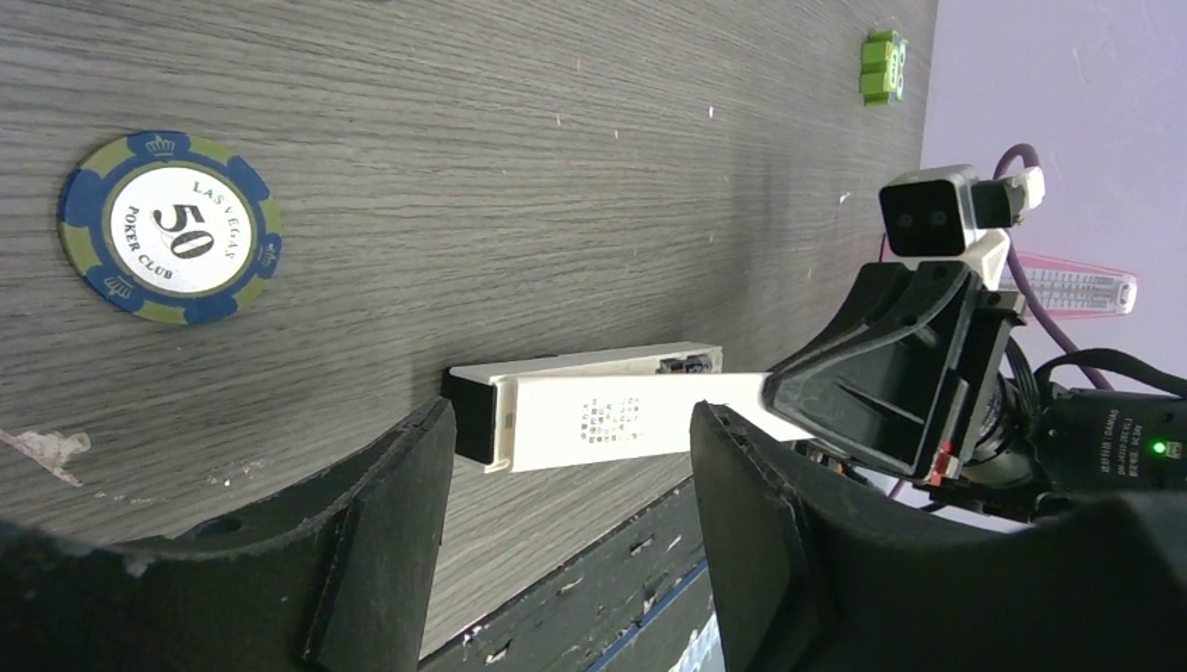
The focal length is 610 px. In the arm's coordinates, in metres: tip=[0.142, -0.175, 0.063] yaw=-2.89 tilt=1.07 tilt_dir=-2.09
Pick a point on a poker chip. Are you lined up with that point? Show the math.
Poker chip: pixel (171, 213)
Spot straight below the gripper: (430, 374)
Error right in the picture ≈ -0.065 m
Error up in the picture ≈ 0.048 m
Picture right, in the arm's axes = (cos(yaw), sin(yaw)) = (cos(-2.89), sin(-2.89)) = (-0.969, -0.249)
Picture up, in the arm's axes = (-sin(yaw), cos(yaw)) = (0.249, -0.969)
Move = error right · picture right + error up · picture up = -0.065 · (-0.969, -0.249) + 0.048 · (0.249, -0.969) = (0.075, -0.030) m
Goal = tip + move = (0.142, -0.175) + (0.075, -0.030) = (0.217, -0.205) m
Distance to move = √(0.075² + (-0.030)²) = 0.081 m
Lined up (within 0.02 m)? 0.081 ≥ 0.02, so no
